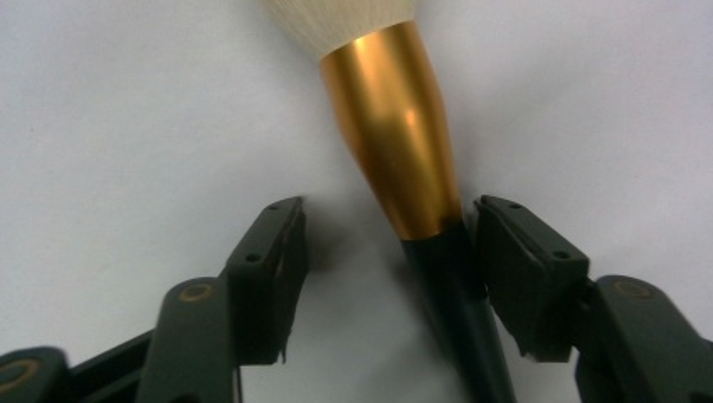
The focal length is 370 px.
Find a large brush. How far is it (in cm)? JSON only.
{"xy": [357, 34], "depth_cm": 6.9}
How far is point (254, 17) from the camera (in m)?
0.096
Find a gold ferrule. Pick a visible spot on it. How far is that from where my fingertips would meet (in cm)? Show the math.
Where the fingertips would meet: pixel (388, 226), depth ~ 11.4 cm
Gold ferrule: pixel (377, 71), depth ~ 6.6 cm
Ahead = object depth - fingertip depth = 6.6 - 11.4 = -4.8 cm
Right of the fingertips ~ -0.6 cm
Down from the fingertips ~ -3.1 cm
Straight-line distance = sqrt(ahead**2 + right**2 + down**2) = sqrt((-4.8)**2 + (-0.6)**2 + (-3.1)**2) = 5.7 cm
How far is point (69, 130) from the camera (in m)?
0.101
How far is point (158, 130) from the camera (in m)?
0.101
